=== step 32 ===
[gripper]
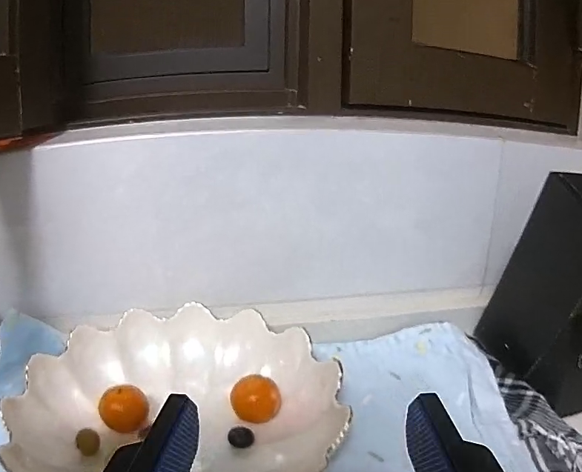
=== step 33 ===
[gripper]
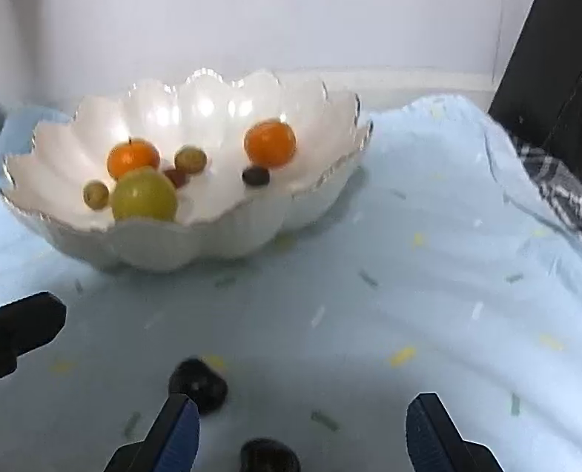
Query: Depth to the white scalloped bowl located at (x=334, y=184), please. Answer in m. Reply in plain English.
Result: I'd say 0.271 m.
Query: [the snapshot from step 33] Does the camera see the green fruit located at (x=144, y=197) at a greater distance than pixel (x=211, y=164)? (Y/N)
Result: N
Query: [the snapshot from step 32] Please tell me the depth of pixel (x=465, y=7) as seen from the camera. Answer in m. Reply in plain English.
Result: I'd estimate 0.490 m.
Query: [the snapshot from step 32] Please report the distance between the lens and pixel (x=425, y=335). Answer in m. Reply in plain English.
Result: Pixel (x=425, y=335) sits about 0.472 m away.
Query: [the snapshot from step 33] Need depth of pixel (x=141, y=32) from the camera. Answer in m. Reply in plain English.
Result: Approximately 0.422 m.
